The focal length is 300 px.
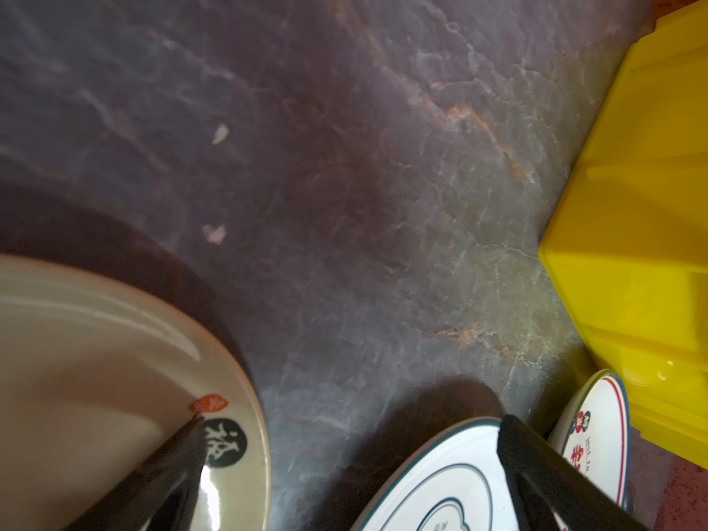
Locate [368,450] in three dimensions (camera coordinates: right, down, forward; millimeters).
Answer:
(7, 82, 143)

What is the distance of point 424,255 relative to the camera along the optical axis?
0.149 meters

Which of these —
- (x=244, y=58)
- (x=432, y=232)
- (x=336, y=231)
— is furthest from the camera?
(x=432, y=232)

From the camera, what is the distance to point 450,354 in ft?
0.556

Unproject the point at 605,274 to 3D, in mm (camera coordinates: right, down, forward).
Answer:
(151, 5, 180)

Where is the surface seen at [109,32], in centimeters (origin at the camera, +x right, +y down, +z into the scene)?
(-6.4, -5.7, 7.7)

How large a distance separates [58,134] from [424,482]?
0.645 ft

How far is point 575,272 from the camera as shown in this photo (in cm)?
19.8

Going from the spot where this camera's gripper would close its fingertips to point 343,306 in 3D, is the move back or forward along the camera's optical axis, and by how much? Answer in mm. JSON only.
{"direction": "forward", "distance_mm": 32}

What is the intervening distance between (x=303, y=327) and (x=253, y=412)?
32 millimetres

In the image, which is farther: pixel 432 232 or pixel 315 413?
pixel 432 232

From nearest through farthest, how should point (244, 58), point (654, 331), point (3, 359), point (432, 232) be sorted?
point (3, 359) < point (244, 58) < point (432, 232) < point (654, 331)

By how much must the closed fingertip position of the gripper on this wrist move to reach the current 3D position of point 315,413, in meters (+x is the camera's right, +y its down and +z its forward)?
(-0.015, 0.007, 0.029)

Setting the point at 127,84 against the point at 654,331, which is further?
the point at 654,331

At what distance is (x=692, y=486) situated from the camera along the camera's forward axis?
590 millimetres

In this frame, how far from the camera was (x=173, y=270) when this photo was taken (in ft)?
0.298

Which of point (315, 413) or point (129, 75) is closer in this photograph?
point (129, 75)

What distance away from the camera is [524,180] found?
0.625 ft

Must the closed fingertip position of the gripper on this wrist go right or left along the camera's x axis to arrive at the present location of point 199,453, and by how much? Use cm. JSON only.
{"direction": "left", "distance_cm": 4.6}

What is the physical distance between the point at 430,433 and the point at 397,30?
0.614 feet

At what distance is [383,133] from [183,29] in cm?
7.6

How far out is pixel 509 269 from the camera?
0.192m

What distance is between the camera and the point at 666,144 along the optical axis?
17.7cm

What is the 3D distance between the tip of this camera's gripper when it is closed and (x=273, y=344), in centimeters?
4.0

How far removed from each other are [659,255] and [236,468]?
0.211 m

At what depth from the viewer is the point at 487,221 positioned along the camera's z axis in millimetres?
175
